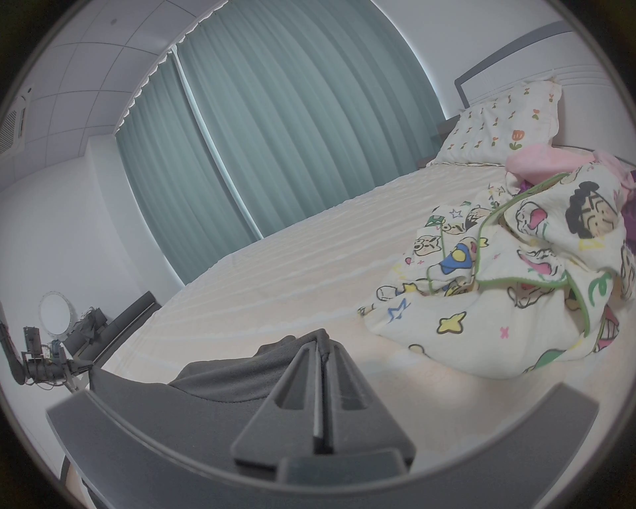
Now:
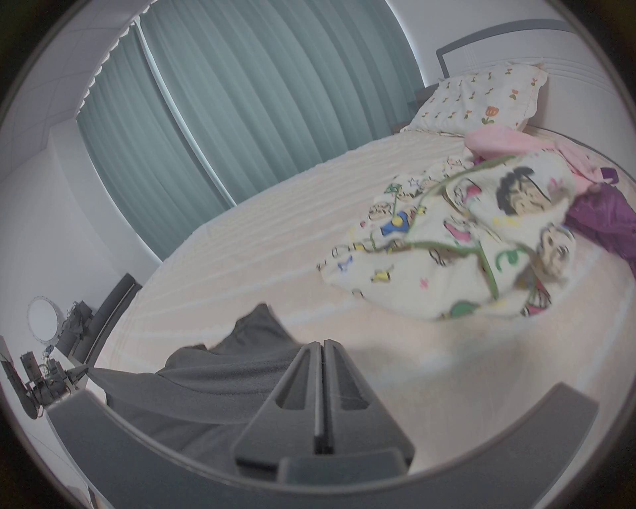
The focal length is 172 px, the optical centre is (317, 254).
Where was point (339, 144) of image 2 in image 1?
[366, 181]
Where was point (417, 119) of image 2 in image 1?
[443, 152]
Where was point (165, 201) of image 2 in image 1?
[195, 228]
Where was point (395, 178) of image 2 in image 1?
[435, 210]
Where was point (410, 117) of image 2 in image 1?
[435, 151]
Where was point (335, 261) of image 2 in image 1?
[385, 305]
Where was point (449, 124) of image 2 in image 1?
[476, 154]
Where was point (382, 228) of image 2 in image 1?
[441, 264]
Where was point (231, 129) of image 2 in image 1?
[262, 165]
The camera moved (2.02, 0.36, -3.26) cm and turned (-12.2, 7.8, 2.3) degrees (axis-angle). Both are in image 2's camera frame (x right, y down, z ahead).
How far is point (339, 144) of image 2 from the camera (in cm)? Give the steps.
In image 1: (366, 181)
Lens distortion: too large to triangulate
Depth by eye: about 113.2 cm
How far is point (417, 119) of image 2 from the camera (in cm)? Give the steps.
In image 1: (443, 152)
Lens distortion: too large to triangulate
Depth by eye: about 65.9 cm
